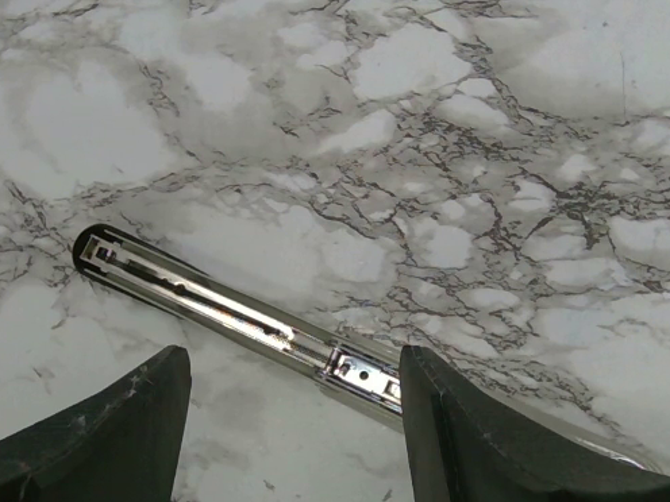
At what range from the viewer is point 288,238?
29.4 centimetres

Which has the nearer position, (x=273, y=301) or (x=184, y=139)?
(x=273, y=301)

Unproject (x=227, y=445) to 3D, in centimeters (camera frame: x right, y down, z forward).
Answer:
(-5.2, 9.4, 27.6)

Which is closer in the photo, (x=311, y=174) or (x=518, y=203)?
(x=518, y=203)

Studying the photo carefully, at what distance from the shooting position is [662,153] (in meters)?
0.267

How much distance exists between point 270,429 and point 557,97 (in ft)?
0.685

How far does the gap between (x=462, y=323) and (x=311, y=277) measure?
7.5 centimetres

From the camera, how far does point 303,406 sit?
0.896 feet

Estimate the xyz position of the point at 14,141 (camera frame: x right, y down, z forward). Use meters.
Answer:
(-0.189, -0.065, 0.343)

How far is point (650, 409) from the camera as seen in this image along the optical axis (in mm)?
244

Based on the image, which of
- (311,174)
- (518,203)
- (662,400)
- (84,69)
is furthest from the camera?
(84,69)

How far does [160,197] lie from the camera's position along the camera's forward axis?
31.4 cm

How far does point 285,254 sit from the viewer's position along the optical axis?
11.51 inches

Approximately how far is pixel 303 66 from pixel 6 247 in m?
0.195

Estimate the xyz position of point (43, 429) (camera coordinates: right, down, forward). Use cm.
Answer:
(-4.5, 2.8, 8.8)

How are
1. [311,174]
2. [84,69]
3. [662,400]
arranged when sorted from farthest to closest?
[84,69], [311,174], [662,400]

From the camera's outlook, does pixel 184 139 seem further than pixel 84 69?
No

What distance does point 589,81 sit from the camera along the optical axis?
282 mm

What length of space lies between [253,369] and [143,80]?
0.578 ft

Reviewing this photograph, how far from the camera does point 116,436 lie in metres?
0.090

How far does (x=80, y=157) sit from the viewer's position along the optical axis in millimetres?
331

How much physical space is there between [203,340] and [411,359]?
0.597ft

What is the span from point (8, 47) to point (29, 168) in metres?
0.083
